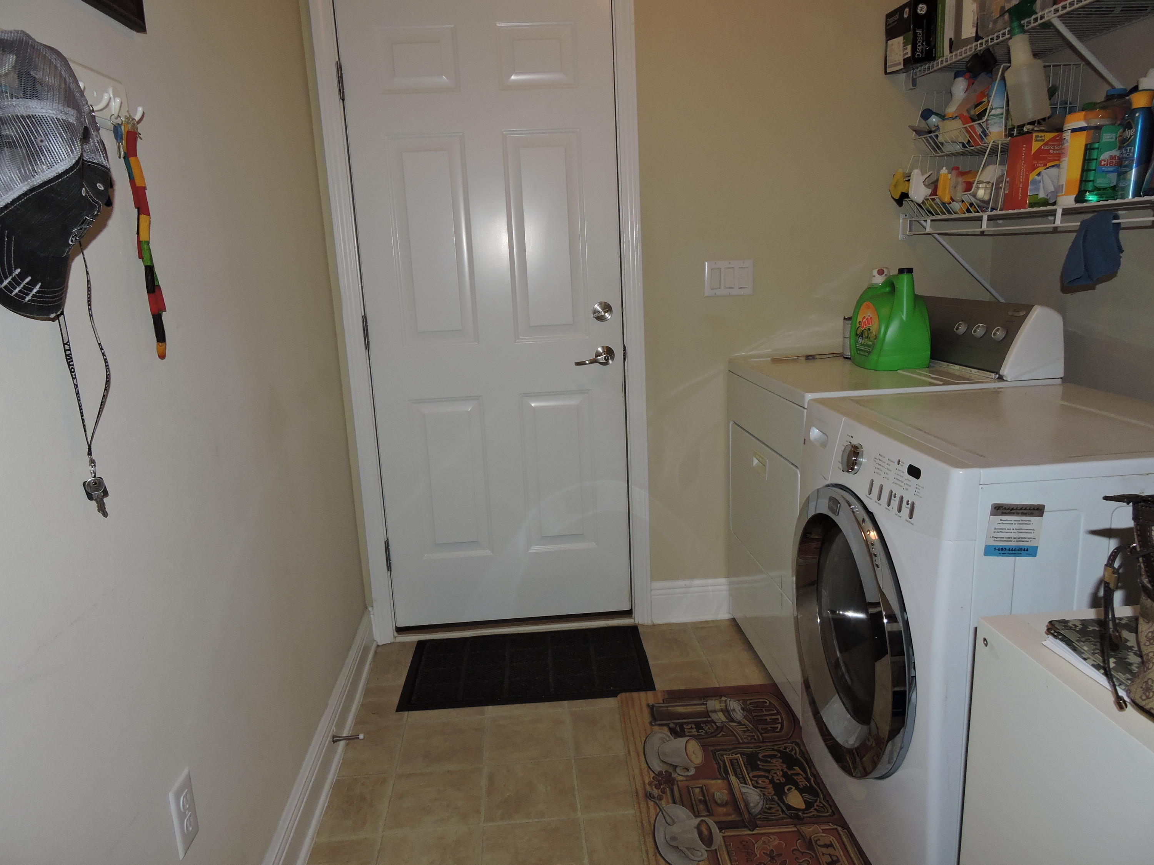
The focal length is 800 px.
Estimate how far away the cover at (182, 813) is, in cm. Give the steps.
Endpoints: (187, 768), (181, 858)
True size ≈ 13.7 cm
Size in the image = sqrt((187 - 181)^2 + (858 - 768)^2) = 90 px
Depth = focal length * true size / size in the image = 800 * 13.7 / 90 = 121.8 cm
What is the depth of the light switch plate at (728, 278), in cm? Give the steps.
Endpoints: (704, 278), (752, 278)
True size ≈ 15.6 cm
Size in the image = 752 - 704 = 48 px
Depth = focal length * true size / size in the image = 800 * 15.6 / 48 = 260.0 cm
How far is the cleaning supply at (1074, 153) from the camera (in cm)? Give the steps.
Endpoints: (1077, 111), (1069, 205)
True size ≈ 22.5 cm
Size in the image = sqrt((1077 - 1069)^2 + (205 - 111)^2) = 94 px
Depth = focal length * true size / size in the image = 800 * 22.5 / 94 = 191.5 cm
